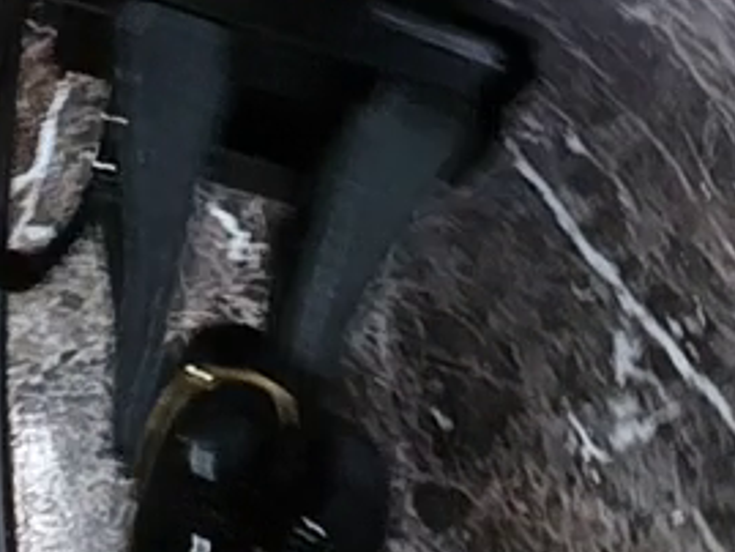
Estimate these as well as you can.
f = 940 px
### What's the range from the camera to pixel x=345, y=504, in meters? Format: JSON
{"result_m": 0.14}

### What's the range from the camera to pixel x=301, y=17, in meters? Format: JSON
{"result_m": 0.17}

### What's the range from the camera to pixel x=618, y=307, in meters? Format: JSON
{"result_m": 0.31}

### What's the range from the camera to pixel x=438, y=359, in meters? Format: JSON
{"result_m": 0.30}

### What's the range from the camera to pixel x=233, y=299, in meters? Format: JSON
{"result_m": 0.31}

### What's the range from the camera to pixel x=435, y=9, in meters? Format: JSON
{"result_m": 0.18}

